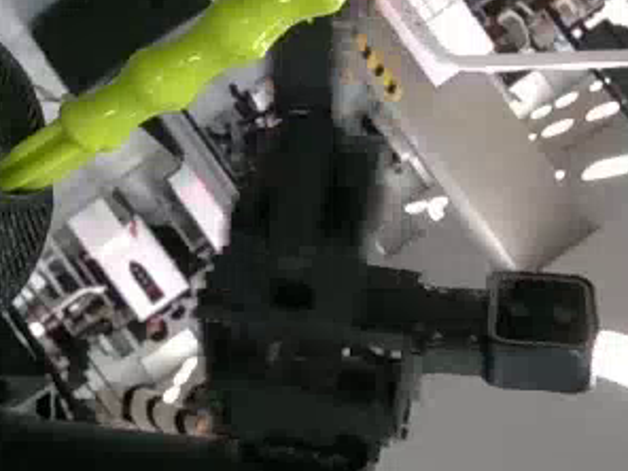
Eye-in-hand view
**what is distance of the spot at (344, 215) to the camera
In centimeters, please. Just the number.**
32.2

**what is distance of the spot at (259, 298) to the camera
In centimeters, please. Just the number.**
32.7

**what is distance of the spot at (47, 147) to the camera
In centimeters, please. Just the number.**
18.3

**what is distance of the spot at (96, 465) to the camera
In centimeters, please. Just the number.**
45.4

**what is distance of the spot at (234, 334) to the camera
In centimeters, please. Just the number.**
33.2

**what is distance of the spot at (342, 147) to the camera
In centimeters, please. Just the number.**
32.1

